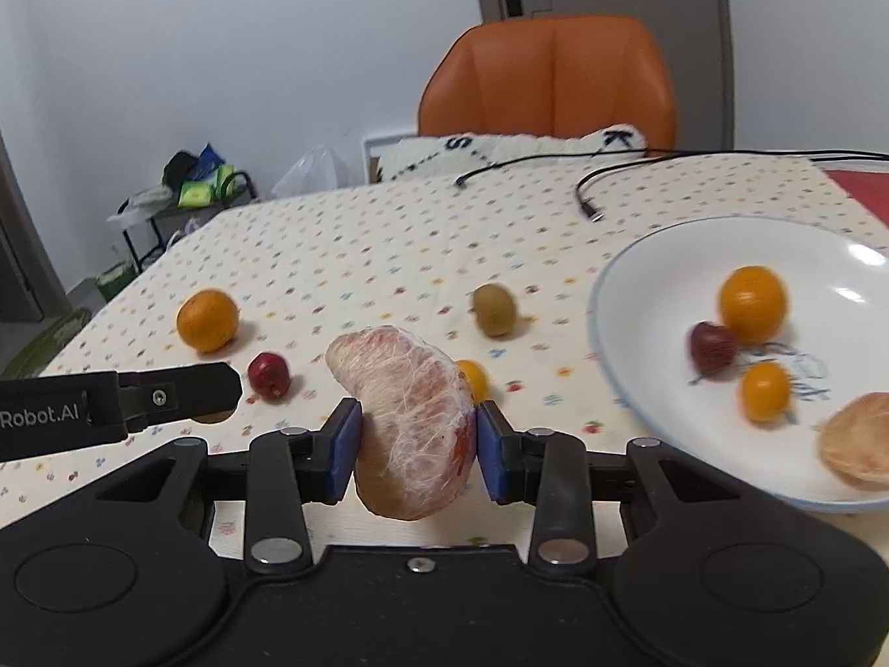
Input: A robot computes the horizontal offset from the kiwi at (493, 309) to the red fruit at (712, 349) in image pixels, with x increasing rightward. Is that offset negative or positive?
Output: positive
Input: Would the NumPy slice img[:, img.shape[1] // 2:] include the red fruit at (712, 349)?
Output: yes
